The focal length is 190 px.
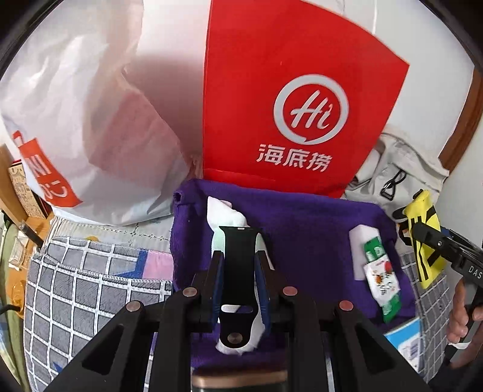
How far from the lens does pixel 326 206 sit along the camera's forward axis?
262mm

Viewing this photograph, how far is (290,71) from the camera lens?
13.1 centimetres

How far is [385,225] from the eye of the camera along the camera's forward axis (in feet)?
0.81

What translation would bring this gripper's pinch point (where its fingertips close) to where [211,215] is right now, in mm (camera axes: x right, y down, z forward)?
(-28, -29, 61)

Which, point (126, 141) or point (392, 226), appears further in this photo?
point (392, 226)

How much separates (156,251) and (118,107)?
0.552 ft

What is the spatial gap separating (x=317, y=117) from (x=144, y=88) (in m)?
0.25

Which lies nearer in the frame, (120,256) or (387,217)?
(120,256)

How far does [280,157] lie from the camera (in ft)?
0.70

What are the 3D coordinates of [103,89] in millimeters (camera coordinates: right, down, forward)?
(-95, -84, 82)

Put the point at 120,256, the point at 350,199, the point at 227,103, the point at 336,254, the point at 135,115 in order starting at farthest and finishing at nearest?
the point at 350,199 → the point at 336,254 → the point at 120,256 → the point at 227,103 → the point at 135,115

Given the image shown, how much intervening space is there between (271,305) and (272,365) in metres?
0.11

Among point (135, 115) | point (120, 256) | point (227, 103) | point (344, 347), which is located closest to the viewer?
point (344, 347)

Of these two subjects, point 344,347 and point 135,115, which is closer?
point 344,347

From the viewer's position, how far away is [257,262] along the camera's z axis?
11.3 cm

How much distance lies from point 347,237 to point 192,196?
240mm

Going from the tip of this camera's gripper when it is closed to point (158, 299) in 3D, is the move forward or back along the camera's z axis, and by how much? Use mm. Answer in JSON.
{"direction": "forward", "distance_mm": 45}

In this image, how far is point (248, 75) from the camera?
0.14 meters

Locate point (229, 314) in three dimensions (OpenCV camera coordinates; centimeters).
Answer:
(-0.6, 6.8, 10.7)

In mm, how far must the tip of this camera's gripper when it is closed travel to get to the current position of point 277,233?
129

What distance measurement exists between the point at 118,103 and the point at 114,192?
0.285 feet

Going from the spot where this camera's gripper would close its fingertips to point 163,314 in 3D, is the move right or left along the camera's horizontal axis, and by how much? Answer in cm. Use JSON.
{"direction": "left", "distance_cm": 3.0}

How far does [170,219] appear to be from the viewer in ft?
0.80

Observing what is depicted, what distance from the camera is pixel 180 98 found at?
23.8cm

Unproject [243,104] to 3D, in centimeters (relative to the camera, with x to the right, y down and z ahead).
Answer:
(0.4, -10.4, 16.3)

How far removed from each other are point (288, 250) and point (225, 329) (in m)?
0.15

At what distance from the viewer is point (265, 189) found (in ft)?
0.82
